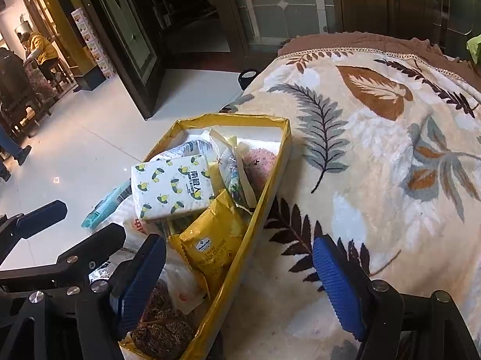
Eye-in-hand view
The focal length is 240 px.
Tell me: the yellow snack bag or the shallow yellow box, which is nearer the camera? The yellow snack bag, it seems.
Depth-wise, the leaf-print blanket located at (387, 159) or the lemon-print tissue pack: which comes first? It's the lemon-print tissue pack.
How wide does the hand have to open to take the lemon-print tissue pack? Looks like 7.3 cm.
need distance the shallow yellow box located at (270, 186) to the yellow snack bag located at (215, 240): 8.1 cm or so.
